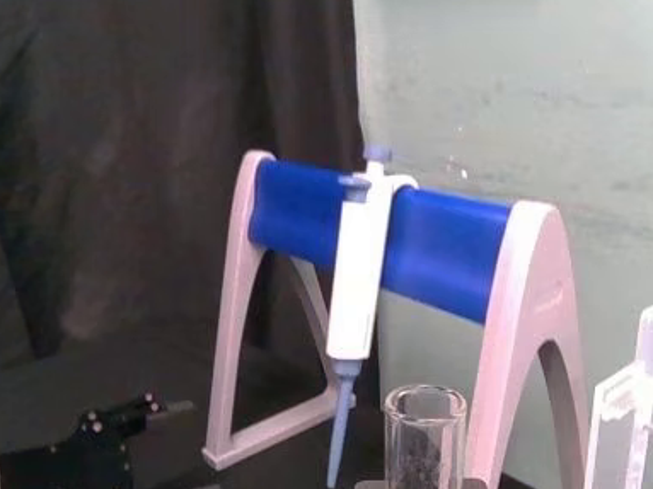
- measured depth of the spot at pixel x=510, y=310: 361 mm
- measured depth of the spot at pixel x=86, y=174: 835 mm
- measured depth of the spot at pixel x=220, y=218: 935 mm
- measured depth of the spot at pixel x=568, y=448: 453 mm
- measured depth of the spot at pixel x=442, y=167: 926 mm
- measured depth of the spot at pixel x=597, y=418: 344 mm
